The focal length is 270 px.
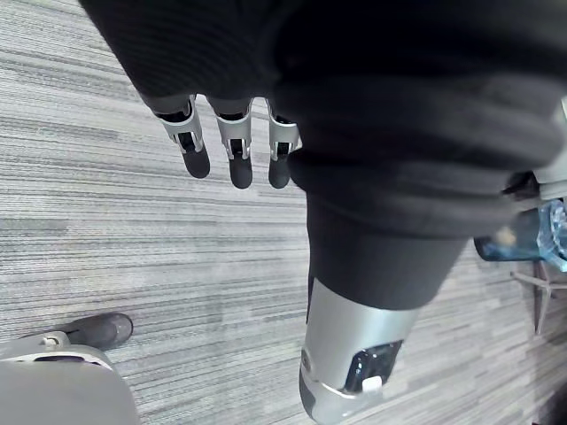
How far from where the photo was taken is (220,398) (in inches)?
23.05

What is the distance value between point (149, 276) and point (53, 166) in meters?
0.276

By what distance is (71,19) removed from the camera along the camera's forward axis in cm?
55.1

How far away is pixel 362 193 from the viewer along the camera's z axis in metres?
0.061

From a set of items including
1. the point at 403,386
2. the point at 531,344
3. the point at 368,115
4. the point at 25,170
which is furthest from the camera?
the point at 531,344

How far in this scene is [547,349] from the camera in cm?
134.3

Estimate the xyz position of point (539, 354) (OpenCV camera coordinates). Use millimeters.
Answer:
(1232, 660, 1293)

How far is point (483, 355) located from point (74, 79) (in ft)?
5.102

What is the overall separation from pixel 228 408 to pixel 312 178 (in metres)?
0.687

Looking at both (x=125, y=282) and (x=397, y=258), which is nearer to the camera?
(x=397, y=258)

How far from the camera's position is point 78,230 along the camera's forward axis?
513 mm

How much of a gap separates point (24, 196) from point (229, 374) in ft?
1.762

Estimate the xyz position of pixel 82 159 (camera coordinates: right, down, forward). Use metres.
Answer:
(-0.412, -0.121, 0.531)

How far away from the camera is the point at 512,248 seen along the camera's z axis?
1.057m

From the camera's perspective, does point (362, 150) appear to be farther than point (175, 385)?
No

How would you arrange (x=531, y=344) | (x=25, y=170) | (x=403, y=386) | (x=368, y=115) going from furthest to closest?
1. (x=531, y=344)
2. (x=403, y=386)
3. (x=25, y=170)
4. (x=368, y=115)

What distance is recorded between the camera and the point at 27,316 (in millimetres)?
462

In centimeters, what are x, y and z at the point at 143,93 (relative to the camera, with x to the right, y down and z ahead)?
(-4.7, -4.1, 8.7)

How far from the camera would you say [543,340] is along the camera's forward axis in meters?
1.335

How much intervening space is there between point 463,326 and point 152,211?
115.3cm

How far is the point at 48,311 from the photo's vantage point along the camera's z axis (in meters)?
0.476

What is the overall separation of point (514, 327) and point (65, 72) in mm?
1816

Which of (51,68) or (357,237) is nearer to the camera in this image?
(357,237)
